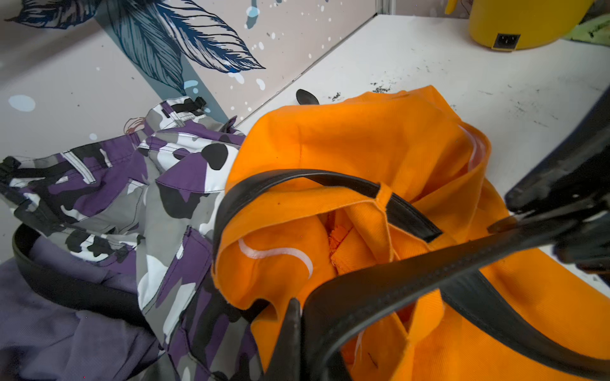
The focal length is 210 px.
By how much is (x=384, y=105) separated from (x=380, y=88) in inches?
11.48

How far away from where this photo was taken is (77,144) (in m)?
0.37

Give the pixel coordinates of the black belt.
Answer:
(379, 287)

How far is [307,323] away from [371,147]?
0.15 metres

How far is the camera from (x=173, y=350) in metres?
0.20

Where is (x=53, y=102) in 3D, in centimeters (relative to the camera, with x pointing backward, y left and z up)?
(-33.1, 38.8, 12.2)

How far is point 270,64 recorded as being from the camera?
527 mm

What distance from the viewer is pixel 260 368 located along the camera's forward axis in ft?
0.61

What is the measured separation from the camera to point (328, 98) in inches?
18.08

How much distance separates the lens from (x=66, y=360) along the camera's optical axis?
0.20m

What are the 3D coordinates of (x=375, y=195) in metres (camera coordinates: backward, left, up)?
(-0.155, -0.052, -0.006)

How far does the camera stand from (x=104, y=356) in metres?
0.21

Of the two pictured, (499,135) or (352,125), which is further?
(499,135)

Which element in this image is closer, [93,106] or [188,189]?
[188,189]

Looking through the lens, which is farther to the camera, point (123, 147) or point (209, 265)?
point (123, 147)

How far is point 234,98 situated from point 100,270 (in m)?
0.39

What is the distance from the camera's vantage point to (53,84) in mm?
324

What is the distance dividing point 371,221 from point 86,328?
0.31 m
